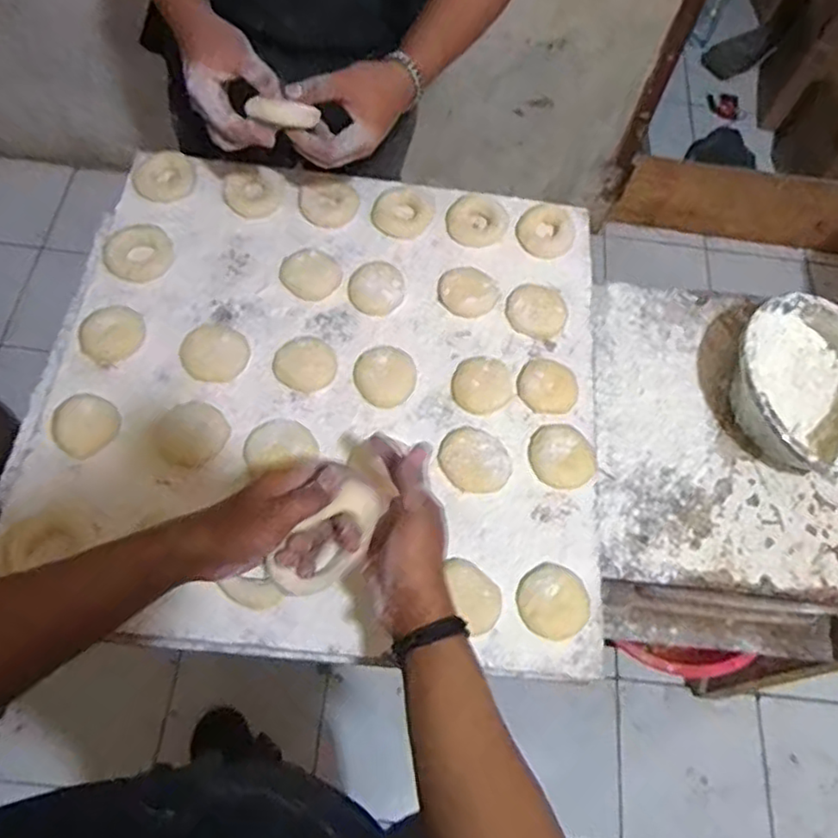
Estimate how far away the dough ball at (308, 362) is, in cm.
73.0
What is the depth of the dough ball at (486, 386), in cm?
73.5
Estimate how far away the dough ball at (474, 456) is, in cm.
69.4
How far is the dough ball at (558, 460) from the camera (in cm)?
70.8
